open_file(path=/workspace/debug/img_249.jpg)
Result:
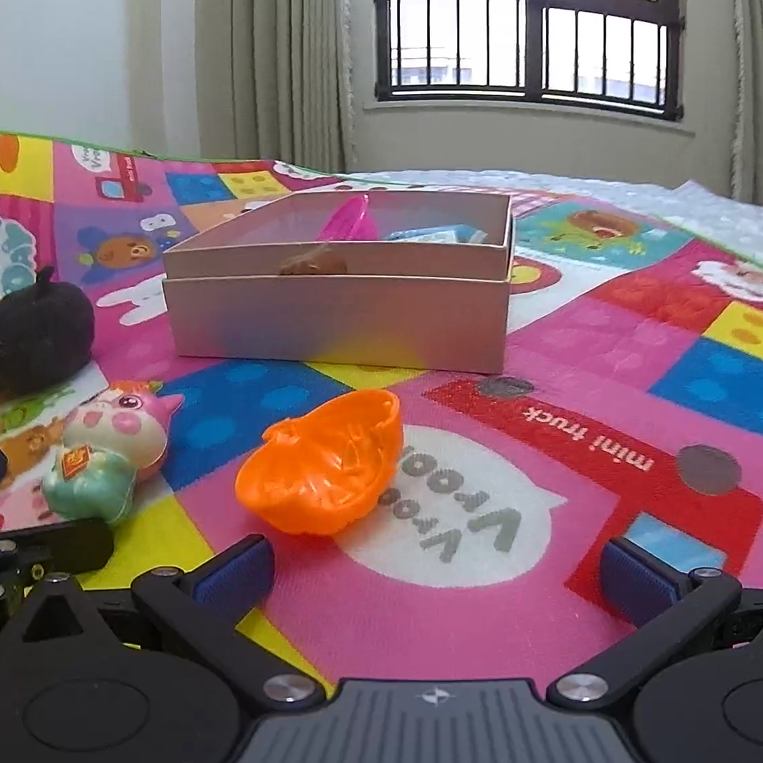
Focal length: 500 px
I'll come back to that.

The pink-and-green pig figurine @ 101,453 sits 5.8 inches from the camera.
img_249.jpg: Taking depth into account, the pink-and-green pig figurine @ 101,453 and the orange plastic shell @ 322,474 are 3.3 inches apart.
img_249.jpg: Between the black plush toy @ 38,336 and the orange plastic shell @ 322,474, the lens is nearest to the orange plastic shell.
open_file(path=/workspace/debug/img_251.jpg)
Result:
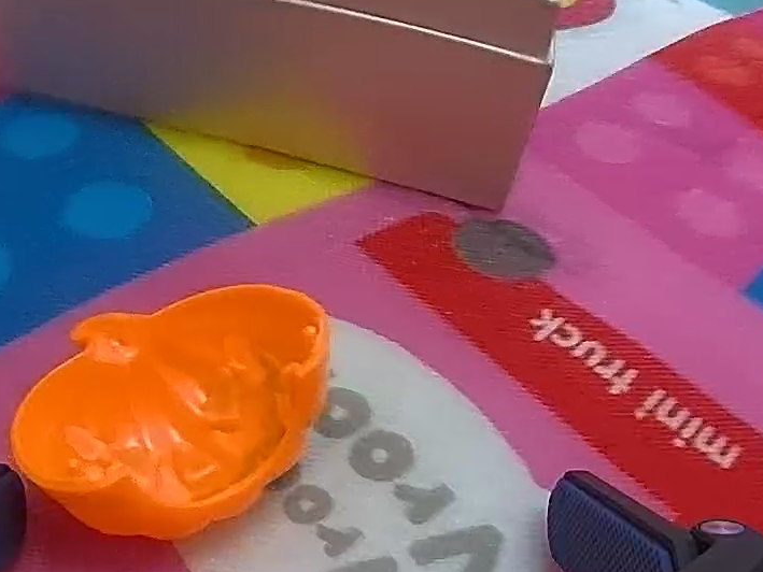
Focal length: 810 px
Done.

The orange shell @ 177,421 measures 2.2 inches across.
